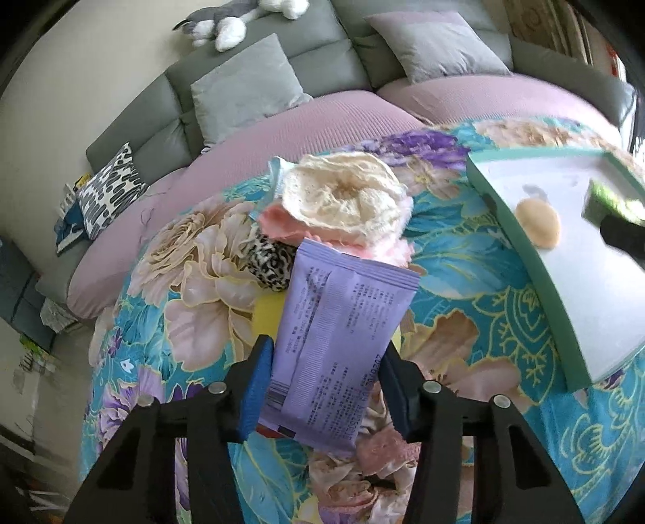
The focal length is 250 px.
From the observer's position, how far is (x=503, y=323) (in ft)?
0.44

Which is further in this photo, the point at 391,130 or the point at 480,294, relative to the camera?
the point at 391,130

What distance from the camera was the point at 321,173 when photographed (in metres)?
0.17

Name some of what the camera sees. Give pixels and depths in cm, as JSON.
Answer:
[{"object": "cream crocheted cloth", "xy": [346, 198], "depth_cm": 16.6}, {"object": "pink fringed cloth", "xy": [281, 225], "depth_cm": 16.6}, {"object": "yellow sponge", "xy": [267, 318], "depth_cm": 17.0}, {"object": "floral turquoise tablecloth", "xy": [463, 290], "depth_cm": 15.8}]

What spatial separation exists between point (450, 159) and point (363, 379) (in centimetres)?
27.7

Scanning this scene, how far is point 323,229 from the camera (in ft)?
0.48

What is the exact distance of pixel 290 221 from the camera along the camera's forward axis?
16.1 centimetres

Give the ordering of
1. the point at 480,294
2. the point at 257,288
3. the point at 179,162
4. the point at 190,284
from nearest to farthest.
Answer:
the point at 480,294, the point at 257,288, the point at 190,284, the point at 179,162

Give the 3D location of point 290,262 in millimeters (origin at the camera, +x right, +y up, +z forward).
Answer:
(-22, 11, 172)

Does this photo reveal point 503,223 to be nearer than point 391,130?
Yes

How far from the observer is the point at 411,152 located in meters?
0.28

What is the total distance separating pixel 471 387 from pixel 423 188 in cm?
19.9

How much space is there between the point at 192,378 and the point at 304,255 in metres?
0.16

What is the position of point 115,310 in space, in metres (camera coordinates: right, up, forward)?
(-0.343, -0.056, 0.305)

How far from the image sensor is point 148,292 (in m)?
0.28

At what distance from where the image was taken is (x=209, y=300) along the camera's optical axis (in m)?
0.23

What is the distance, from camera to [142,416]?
2.12 inches

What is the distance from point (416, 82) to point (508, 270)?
0.71 metres
